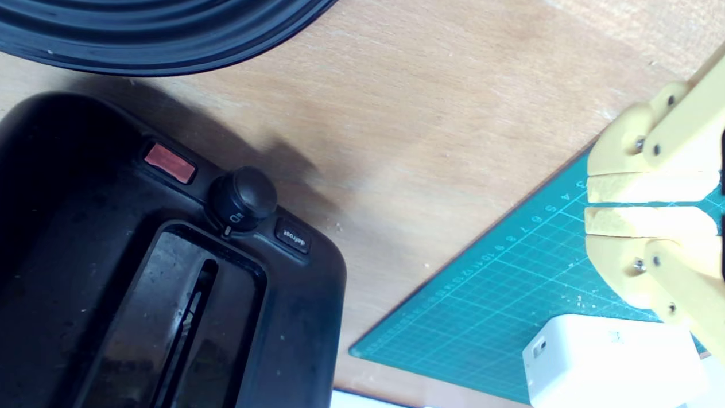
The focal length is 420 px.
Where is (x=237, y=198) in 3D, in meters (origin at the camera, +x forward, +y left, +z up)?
(0.236, 0.070, 0.003)

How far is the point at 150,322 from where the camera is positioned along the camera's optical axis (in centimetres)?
19.6

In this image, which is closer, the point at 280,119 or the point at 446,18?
the point at 446,18

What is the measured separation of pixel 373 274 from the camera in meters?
0.406

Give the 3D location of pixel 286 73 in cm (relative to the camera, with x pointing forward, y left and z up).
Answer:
(25.2, 4.5, 7.8)

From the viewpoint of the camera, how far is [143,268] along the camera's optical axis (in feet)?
0.671

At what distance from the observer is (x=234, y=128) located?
288 millimetres

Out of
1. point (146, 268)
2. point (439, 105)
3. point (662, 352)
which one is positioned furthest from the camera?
point (662, 352)

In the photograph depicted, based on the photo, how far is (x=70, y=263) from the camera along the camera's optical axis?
0.602 ft

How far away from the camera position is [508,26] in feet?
0.717

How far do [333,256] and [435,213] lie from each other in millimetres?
87

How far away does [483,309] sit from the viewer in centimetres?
42.4

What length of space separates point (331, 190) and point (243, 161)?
6.9cm

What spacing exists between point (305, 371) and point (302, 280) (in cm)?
5.6

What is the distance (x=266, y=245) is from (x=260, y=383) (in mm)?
81

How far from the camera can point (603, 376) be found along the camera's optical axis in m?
0.369

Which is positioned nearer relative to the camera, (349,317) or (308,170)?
(308,170)

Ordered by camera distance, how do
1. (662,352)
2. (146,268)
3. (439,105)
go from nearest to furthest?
(146,268), (439,105), (662,352)

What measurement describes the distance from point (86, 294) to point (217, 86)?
143 mm

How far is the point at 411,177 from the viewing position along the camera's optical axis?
0.996 feet

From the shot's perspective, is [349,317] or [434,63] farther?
[349,317]

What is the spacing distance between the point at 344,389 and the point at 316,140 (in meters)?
0.470

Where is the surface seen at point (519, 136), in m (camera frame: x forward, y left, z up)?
(0.268, -0.098, 0.042)
